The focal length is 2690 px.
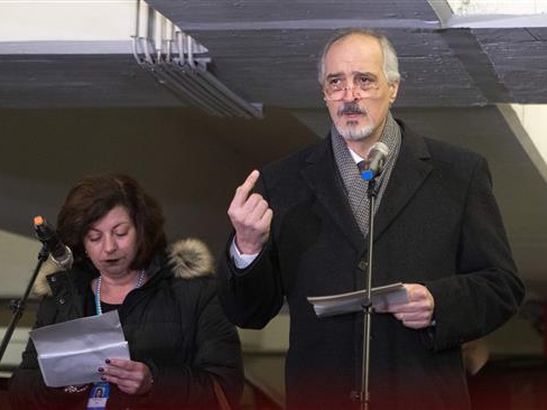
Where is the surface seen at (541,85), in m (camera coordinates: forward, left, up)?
(9.72, -0.97, 0.43)

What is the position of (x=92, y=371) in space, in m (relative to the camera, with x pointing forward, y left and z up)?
(6.98, 0.47, -0.43)

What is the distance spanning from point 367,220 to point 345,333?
28 centimetres

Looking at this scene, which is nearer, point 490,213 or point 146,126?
point 490,213

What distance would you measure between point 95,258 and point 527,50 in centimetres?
207

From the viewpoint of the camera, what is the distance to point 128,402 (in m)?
7.10

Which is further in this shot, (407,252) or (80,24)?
(80,24)

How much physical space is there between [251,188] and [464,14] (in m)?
2.79

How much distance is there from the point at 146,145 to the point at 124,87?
5.33 metres

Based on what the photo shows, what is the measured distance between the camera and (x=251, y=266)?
601cm

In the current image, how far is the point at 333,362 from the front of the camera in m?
6.24

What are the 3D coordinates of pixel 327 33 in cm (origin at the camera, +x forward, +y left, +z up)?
(862, -17, 55)

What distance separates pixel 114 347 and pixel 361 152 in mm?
949

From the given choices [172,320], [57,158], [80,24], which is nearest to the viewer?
[172,320]

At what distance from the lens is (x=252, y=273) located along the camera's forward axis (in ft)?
19.8

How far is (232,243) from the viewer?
19.9 ft

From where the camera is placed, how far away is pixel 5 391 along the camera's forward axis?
26.1 feet

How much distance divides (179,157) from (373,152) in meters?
10.9

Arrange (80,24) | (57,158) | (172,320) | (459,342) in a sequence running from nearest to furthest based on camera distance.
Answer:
(459,342) → (172,320) → (80,24) → (57,158)

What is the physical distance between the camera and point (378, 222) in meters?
6.30

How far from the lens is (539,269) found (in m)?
19.8

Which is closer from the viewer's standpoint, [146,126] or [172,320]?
[172,320]

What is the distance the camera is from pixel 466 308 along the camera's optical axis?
601 centimetres
